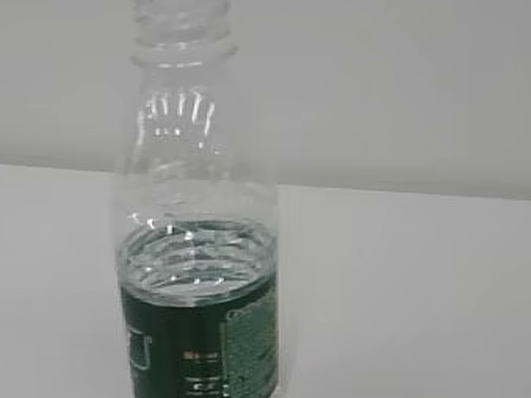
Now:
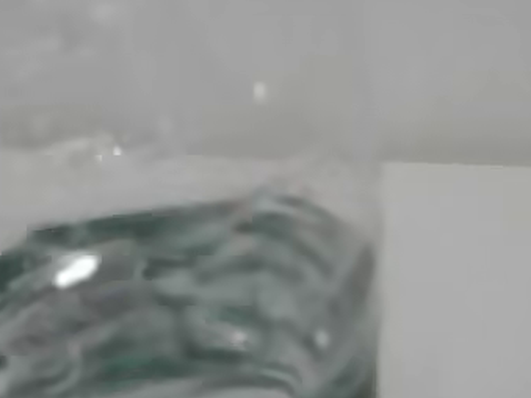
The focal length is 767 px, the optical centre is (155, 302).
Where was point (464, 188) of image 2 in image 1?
[322, 207]
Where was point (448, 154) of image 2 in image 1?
[316, 184]
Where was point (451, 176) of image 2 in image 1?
[316, 199]
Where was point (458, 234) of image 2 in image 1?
[317, 234]
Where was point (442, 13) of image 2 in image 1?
[311, 105]
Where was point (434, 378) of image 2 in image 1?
[301, 305]
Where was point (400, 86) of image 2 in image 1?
[288, 144]
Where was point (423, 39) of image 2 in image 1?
[301, 118]
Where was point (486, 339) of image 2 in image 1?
[326, 287]
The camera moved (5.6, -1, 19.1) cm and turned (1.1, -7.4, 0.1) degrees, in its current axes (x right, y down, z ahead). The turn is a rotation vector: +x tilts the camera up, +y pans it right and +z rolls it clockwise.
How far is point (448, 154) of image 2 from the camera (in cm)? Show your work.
Match in image 1: (316, 184)
Lens distortion: small
With the camera's turn undone = (316, 184) rotated by (-1.1, 7.4, -0.1) degrees = (422, 195)
Parallax in y = 195 − 154 = 41 px
Pixels from centre = 195 − 302 = -107 px
Depth = (focal length × move down − pixels from centre × move ahead) / parallax = (767 × (-1) − (-107) × 19.1) / 41 = (-767 − (-2043.7)) / 41 = 1276.7 / 41 = 31.1 cm
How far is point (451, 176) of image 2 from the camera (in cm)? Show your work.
Match in image 1: (316, 199)
Lens distortion: small
With the camera's turn undone = (316, 199) rotated by (-1.1, 7.4, -0.1) degrees = (422, 210)
Parallax in y = 210 − 176 = 34 px
Pixels from centre = 210 − 302 = -92 px
Depth = (focal length × move down − pixels from centre × move ahead) / parallax = (767 × (-1) − (-92) × 19.1) / 34 = (-767 − (-1757.2)) / 34 = 990.2 / 34 = 29.1 cm
